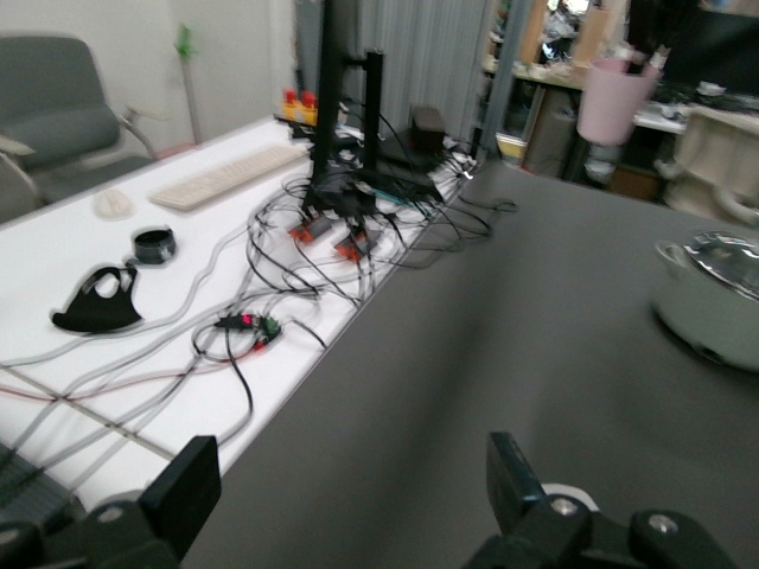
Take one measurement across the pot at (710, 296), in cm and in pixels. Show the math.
Physical size ≈ 21.2 cm
Edge pixels: (705, 232), (705, 356)
Size in the image = 356 - 232 = 124 px
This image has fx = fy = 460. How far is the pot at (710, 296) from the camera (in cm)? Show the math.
Distance from the camera = focal length * physical size / size in the image = 460 * 21.2 / 124 = 78.6 cm
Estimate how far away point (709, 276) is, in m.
0.714
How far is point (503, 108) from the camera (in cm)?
130.6
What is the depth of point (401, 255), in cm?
92.6
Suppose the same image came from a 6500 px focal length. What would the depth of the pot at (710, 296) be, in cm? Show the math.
Distance from the camera = focal length * physical size / size in the image = 6500 * 21.2 / 124 = 1111.3 cm
